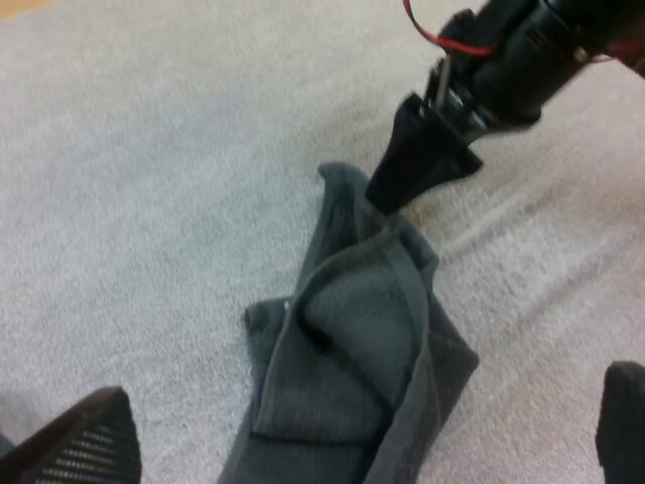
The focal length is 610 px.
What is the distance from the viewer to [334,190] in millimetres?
482

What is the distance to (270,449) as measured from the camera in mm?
377

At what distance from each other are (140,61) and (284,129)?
146 mm

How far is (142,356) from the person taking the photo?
40.1 centimetres

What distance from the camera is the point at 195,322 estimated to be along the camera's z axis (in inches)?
16.47

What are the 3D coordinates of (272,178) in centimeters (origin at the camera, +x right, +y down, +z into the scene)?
(-5.1, -6.0, 49.5)

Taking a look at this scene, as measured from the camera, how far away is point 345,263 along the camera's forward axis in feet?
1.451

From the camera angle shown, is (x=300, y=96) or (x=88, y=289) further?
(x=300, y=96)

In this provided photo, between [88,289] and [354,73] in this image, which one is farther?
[354,73]

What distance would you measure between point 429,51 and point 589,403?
0.361 m

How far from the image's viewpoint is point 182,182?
18.96 inches

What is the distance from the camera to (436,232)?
0.488m

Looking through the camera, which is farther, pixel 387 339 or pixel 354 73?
pixel 354 73

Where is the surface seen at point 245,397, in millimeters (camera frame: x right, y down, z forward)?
(-58, 93, 395)

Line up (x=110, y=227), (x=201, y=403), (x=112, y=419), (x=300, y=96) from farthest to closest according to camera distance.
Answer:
(x=300, y=96) > (x=110, y=227) > (x=201, y=403) > (x=112, y=419)

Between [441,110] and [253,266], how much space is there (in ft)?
0.614

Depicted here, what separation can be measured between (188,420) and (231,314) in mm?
78

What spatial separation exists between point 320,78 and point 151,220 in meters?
0.213

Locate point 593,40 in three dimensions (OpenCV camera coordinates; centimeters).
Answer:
(11.9, -9.8, 28.5)

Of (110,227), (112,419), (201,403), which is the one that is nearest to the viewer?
(112,419)

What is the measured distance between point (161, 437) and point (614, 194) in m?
0.417

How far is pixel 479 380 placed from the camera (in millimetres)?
424

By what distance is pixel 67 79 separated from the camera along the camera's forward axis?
1.722 feet
